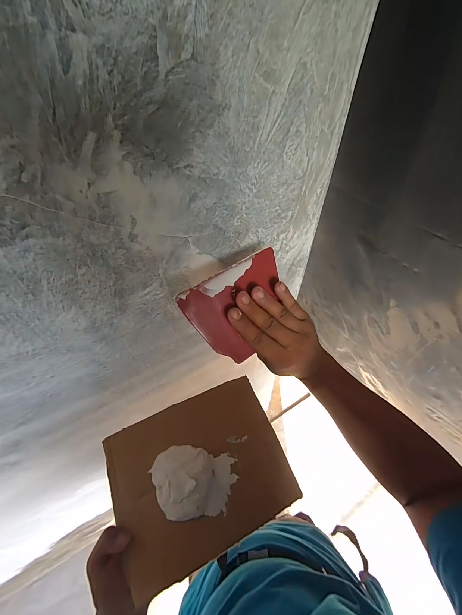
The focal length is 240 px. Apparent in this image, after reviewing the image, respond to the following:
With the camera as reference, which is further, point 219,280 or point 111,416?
point 111,416

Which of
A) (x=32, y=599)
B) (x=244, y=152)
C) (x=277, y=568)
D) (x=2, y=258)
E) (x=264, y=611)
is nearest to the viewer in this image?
(x=2, y=258)

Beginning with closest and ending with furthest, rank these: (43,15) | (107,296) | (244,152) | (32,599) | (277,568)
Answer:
(43,15)
(244,152)
(107,296)
(277,568)
(32,599)

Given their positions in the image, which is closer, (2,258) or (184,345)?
(2,258)

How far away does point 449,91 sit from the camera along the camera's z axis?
29.6cm

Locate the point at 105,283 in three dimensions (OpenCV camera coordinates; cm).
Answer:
(-12.2, -2.3, 23.0)

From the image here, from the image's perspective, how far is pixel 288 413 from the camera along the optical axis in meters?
1.400

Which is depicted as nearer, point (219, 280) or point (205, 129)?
point (205, 129)

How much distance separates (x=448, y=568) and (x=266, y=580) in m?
0.214

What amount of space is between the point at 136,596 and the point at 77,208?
1.386 ft

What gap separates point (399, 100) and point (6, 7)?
1.425 feet

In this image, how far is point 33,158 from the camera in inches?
5.77

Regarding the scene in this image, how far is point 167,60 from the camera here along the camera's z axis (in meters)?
0.147

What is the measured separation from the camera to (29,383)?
26.4 centimetres

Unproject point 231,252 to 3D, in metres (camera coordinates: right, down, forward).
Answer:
(0.001, -0.065, 0.282)

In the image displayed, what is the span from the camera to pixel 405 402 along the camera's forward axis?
55.6 cm

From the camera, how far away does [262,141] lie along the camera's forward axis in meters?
0.208

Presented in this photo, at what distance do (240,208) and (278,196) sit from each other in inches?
1.86

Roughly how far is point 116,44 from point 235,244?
17.5 centimetres

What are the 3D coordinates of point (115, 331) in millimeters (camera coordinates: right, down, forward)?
(-135, 28, 278)

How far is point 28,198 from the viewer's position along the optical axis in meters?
0.158

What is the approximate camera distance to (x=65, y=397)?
0.313 meters

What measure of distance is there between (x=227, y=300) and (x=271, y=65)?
0.194 m
